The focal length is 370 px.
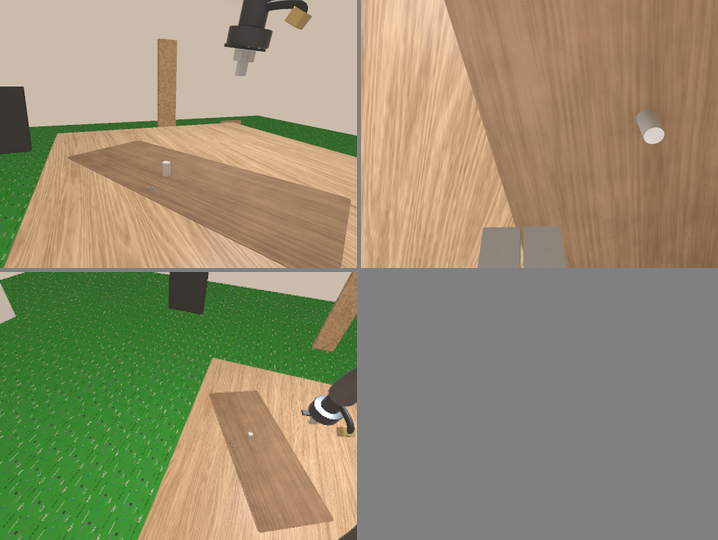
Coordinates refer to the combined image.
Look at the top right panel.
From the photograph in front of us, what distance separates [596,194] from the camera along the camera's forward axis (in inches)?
16.48

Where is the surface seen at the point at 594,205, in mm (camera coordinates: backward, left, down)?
(-429, -63, 83)

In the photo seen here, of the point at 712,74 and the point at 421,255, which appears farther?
the point at 421,255

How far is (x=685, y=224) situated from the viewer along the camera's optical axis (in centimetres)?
45.0

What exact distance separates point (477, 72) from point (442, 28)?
47mm

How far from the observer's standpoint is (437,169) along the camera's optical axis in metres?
0.395

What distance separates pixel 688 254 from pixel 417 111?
1.261 ft

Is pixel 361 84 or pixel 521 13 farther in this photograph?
pixel 361 84

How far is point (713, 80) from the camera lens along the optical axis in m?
0.337

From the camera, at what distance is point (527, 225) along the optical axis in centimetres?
44.8

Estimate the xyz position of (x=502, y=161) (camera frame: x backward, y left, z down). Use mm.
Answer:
(-389, 39, 30)

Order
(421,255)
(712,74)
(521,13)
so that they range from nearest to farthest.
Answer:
(521,13) → (712,74) → (421,255)

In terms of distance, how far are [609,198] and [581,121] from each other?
114 mm

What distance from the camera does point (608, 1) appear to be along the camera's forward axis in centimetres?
29.4

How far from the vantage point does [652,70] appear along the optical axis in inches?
13.00

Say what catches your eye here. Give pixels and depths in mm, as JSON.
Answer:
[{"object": "cap", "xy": [650, 127], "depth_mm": 331}]

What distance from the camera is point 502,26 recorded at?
305 mm

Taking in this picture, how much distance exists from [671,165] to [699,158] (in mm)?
29
